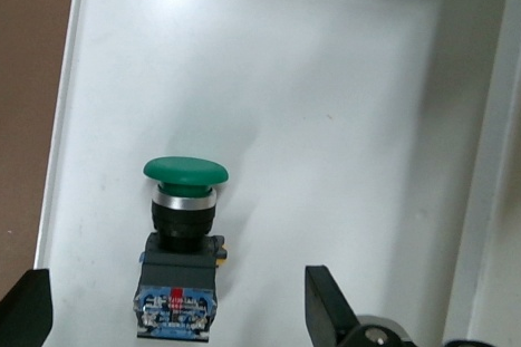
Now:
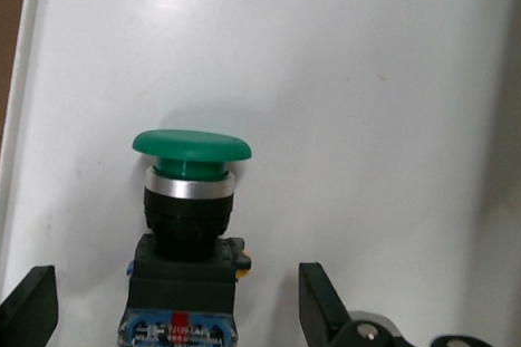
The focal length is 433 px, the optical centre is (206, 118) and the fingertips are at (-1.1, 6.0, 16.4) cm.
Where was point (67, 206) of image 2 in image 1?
[94, 212]
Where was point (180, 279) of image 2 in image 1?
[177, 265]
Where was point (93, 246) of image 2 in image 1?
[113, 240]
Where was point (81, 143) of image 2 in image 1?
[105, 165]
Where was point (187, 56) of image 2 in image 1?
[184, 100]
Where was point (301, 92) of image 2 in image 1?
[269, 126]
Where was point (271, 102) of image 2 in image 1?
[247, 133]
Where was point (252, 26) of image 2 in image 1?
[233, 78]
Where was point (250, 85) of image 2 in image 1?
[231, 121]
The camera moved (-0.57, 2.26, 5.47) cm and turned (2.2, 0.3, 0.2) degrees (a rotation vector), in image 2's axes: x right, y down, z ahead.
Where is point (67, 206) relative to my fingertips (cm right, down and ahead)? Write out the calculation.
Match in image 1: (94, 212)
Lens distortion: small
Corrected for the turn = (94, 212) rotated by (-2.2, -0.3, -0.2) degrees = (91, 230)
Disparity in x = 91 − 67 = 24 px
Pixels from centre = 91 − 206 = -115 px
Depth = (focal length × move right − pixels from centre × move ahead) / disparity = (433 × (-0.57) − (-115) × 5.47) / 24 = (-246.81 − (-629.05)) / 24 = 382.24 / 24 = 15.9 cm
Right of the camera = (x − centre x) × depth / focal length = (67 − 206) × 15.9 / 433 = -5.1 cm
Down from the camera = (y − centre y) × depth / focal length = (206 − 118) × 15.9 / 433 = 3.2 cm
Offset = (right, down, depth) − fingertips = (-5.1, 3.2, 15.9) − (-1.1, 6.0, 16.4) = (-4.0, -2.8, -0.5) cm
Between the fingers? no
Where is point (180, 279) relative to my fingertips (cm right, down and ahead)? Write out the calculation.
Match in image 1: (177, 265)
Lens distortion: small
Corrected for the turn = (177, 265) rotated by (-2.2, -0.3, -0.2) degrees = (175, 284)
Disparity in x = 175 − 180 = -5 px, too small to triangulate
Estimated depth ≈ 12.9 cm
Right of the camera = (x − centre x) × depth / focal length = (180 − 206) × 12.9 / 433 = -0.8 cm
Down from the camera = (y − centre y) × depth / focal length = (279 − 118) × 12.9 / 433 = 4.8 cm
Offset = (right, down, depth) − fingertips = (-0.8, 4.8, 12.9) − (-1.1, 6.0, 16.4) = (0.3, -1.2, -3.5) cm
Between the fingers? maybe
